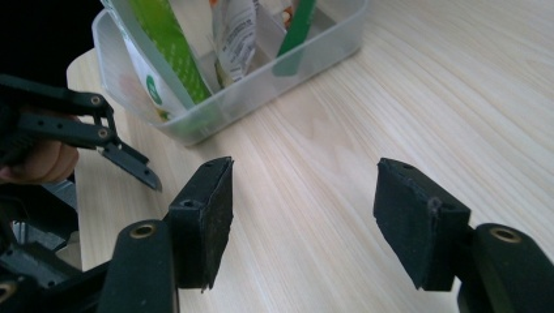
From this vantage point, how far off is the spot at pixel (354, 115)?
10.0 in
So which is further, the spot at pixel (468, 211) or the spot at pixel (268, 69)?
the spot at pixel (268, 69)
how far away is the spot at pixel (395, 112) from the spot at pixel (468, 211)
7.6 in
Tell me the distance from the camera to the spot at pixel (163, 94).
8.9 in
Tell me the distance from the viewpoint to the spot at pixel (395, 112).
9.6 in
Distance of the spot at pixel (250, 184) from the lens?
9.8 in
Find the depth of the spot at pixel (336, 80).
11.0 in
